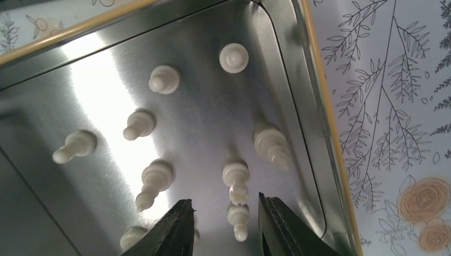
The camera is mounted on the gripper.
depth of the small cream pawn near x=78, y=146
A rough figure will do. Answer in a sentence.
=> The distance from the camera to the small cream pawn near x=78, y=146 is 13 centimetres.
